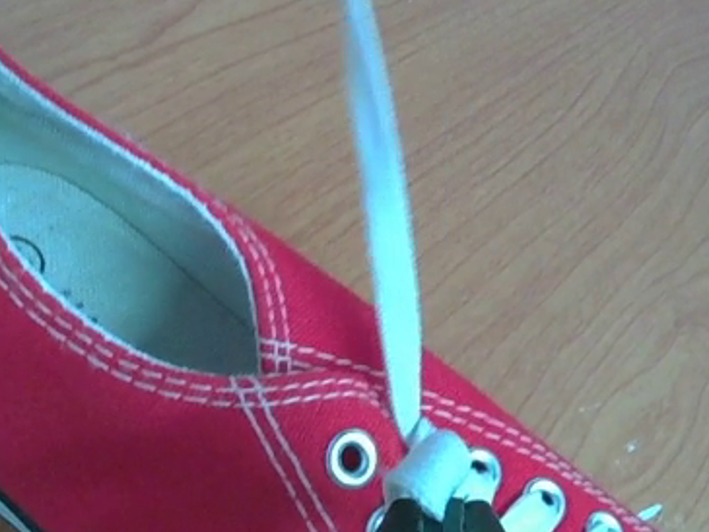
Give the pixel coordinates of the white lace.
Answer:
(370,136)

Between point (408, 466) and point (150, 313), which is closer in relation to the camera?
point (408, 466)

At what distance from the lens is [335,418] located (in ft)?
0.425

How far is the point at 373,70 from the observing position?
9.81 inches

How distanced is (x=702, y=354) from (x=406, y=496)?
0.634ft

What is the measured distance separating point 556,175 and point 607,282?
4.2cm

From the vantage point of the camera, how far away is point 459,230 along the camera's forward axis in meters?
0.236

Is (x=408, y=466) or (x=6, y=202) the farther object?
(x=6, y=202)

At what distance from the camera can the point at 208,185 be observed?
0.213m

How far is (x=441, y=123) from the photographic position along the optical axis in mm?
253

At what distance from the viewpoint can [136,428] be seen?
0.123m

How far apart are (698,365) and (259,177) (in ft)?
0.513

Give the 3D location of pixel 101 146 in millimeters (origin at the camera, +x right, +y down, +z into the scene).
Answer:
(-43, -21, 136)

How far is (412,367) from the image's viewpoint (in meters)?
0.149

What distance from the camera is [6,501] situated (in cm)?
14.1

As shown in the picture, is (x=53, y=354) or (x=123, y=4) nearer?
(x=53, y=354)

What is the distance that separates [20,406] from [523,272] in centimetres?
15.4

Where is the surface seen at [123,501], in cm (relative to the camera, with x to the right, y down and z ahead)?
(-3.8, 3.9, 12.9)
